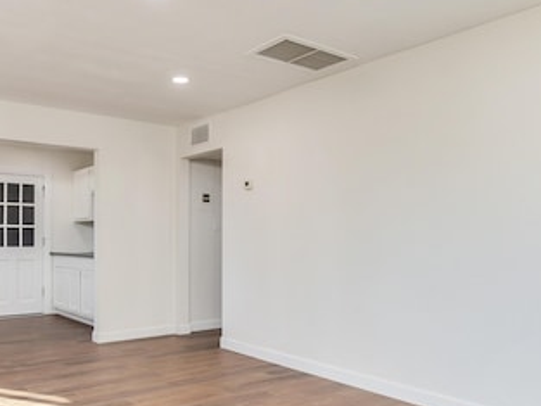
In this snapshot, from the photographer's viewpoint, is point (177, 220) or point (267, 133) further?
point (177, 220)

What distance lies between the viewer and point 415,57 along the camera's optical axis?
3.63 meters

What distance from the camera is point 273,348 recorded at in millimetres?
4591

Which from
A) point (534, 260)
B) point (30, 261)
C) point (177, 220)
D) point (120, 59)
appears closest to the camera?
point (534, 260)

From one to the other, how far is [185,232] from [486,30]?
12.3ft

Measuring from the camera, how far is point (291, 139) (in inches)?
179

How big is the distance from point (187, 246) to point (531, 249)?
3793mm

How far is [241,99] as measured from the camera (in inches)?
190

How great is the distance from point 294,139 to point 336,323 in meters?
1.62

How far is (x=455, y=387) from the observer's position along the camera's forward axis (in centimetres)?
328

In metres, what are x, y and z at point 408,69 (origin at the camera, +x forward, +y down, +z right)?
(3.67, -0.91, 0.94)

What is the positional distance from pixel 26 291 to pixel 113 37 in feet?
16.5

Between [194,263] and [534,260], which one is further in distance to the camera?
[194,263]

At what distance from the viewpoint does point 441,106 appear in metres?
3.47

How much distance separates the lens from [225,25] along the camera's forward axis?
3195 mm

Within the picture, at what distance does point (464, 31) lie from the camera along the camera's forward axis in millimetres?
3369

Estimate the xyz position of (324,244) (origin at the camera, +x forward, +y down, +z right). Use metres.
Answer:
(4.19, 0.35, 0.43)

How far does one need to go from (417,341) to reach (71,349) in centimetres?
336

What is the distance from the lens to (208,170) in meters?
6.21

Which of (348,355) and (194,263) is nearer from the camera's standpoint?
(348,355)

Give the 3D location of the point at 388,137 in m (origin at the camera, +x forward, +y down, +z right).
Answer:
(3.78, -0.46, 0.84)

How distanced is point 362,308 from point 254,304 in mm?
1294

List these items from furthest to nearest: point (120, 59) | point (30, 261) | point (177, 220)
point (30, 261)
point (177, 220)
point (120, 59)
